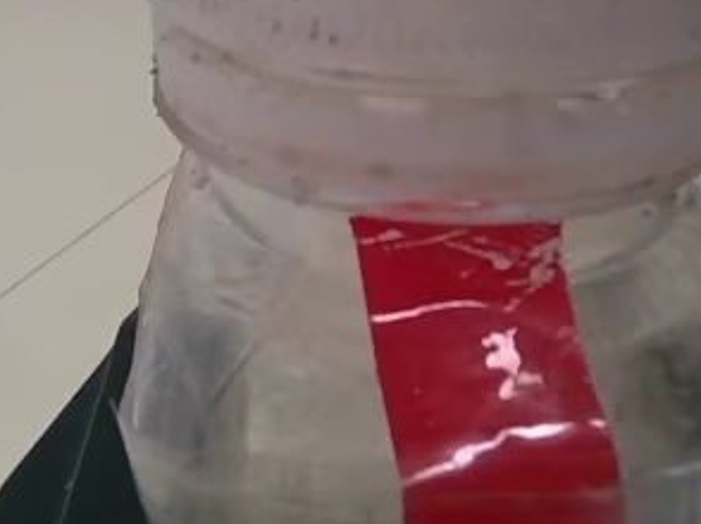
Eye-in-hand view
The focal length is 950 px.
Input: Compute the depth of point column 406, row 315 in camera coordinates. I need it in mm. A rough figure will do. Just the number.
Output: 60
Input: what depth is point column 449, row 303 at
I need it in mm. A rough figure will do. Just the number.
Output: 60
Input: How much distance separates the camera from point column 189, row 522, in mm? A rough figure will do. Just the number.
Output: 60
